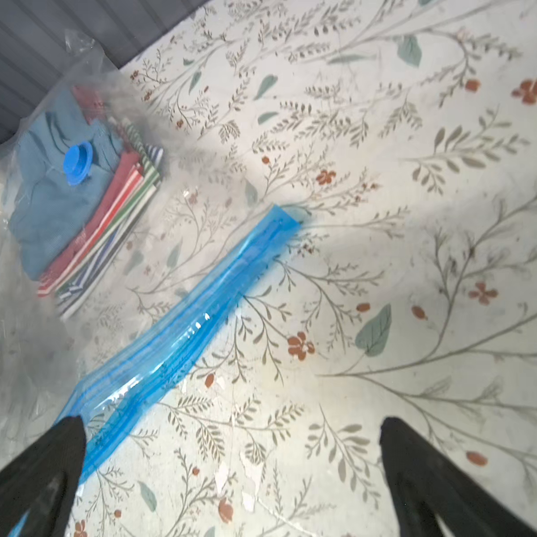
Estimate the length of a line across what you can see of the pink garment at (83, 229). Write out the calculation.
Real span ≈ 17.3 cm
Edges: (49, 282), (135, 152)
Span in pixels = sqrt((135 - 49)^2 + (282 - 152)^2) = 156 px
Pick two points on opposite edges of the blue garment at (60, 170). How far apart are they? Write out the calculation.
Real span ≈ 18.5 cm
Edges: (10, 230), (102, 122)
Span in pixels = sqrt((102 - 10)^2 + (230 - 122)^2) = 142 px
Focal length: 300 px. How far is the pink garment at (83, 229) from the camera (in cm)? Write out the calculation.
Depth = focal length * real span / span in pixels = 300 * 17.3 / 156 = 33.3 cm
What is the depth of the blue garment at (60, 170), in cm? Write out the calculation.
Depth = focal length * real span / span in pixels = 300 * 18.5 / 142 = 39.1 cm
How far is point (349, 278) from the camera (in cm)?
20.7
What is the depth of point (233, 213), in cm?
28.1
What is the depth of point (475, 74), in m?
0.20
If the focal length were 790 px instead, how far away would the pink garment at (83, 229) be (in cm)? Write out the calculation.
Depth = focal length * real span / span in pixels = 790 * 17.3 / 156 = 87.6 cm
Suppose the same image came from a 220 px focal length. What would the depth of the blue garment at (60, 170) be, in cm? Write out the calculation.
Depth = focal length * real span / span in pixels = 220 * 18.5 / 142 = 28.7 cm
